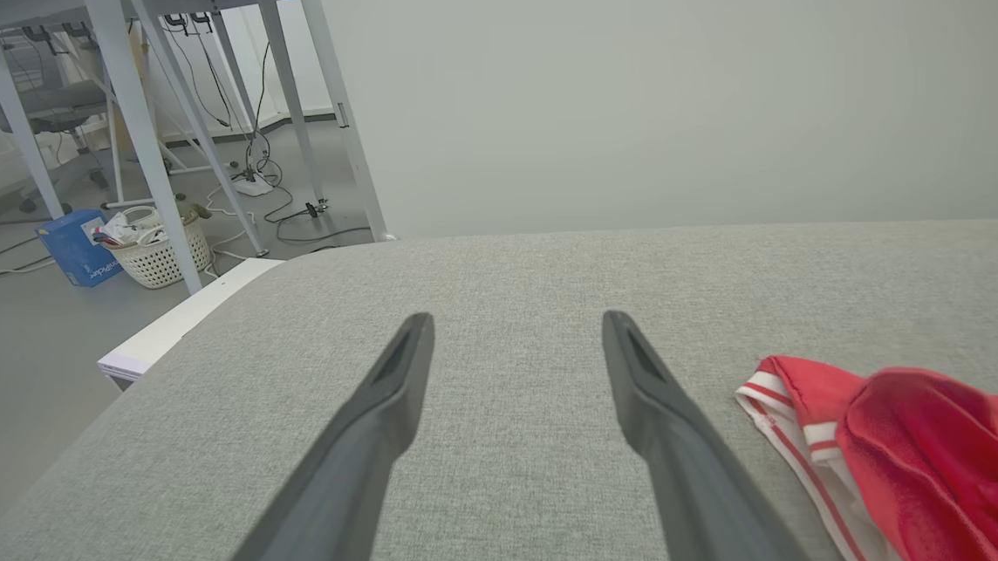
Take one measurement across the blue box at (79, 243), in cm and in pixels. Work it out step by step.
True size: about 22.7 cm
Edge pixels: (65, 215), (99, 283)
Apparent size = sqrt((99 - 65)^2 + (283 - 215)^2) = 76 px
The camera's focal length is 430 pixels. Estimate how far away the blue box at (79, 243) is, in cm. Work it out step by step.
Depth = focal length * true size / apparent size = 430 * 22.7 / 76 = 128.4 cm
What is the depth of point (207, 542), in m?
0.20
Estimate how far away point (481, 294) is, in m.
0.33
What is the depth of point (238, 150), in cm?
232.8
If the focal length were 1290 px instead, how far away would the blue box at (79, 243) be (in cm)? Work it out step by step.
Depth = focal length * true size / apparent size = 1290 * 22.7 / 76 = 385.3 cm
